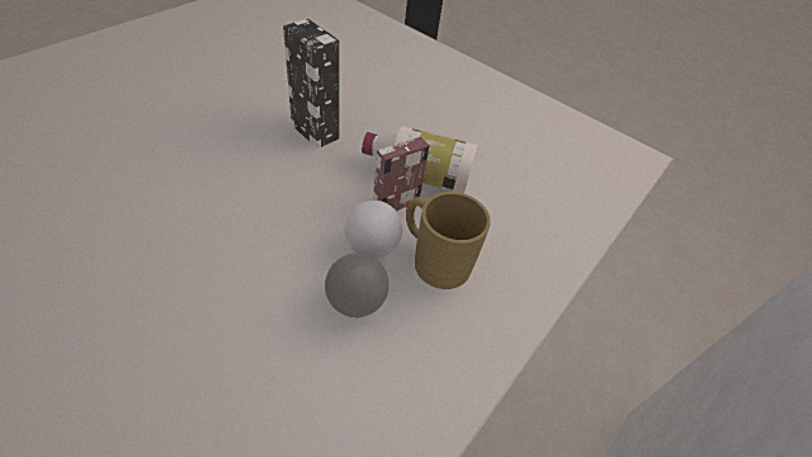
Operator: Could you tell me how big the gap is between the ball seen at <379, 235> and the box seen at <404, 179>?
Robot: 17 mm
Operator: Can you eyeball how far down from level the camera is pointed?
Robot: 48°
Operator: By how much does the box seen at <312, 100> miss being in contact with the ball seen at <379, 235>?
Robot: 160 mm
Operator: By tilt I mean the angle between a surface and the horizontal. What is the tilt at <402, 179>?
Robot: 90°
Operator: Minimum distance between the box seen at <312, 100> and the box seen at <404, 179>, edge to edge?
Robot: 136 mm
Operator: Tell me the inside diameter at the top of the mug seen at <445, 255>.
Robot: 66 mm
